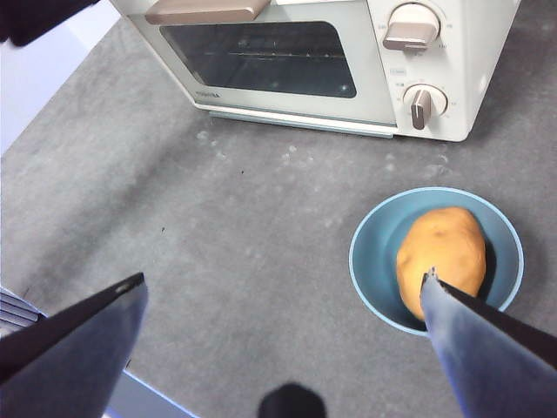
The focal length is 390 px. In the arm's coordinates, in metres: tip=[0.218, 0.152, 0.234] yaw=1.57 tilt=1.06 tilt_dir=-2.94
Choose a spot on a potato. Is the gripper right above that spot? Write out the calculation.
Potato: pixel (441, 249)
Going straight down, the gripper lands at: (380, 409)
Offset right in the picture ≈ 0.067 m
Offset up in the picture ≈ 0.091 m
Picture right, in the arm's axes = (cos(yaw), sin(yaw)) = (cos(1.57), sin(1.57)) = (0.001, 1.000)
Picture up, in the arm's axes = (-sin(yaw), cos(yaw)) = (-1.000, 0.001)
Move = offset right × picture right + offset up × picture up = 0.067 × (0.001, 1.000) + 0.091 × (-1.000, 0.001) = (-0.091, 0.067) m
New position = tip + move = (0.218, 0.152) + (-0.091, 0.067) = (0.127, 0.219) m
Length of the move = √((-0.091)² + 0.067²) = 0.113 m
Lined up (within 0.02 m)? 0.113 ≥ 0.02, so no
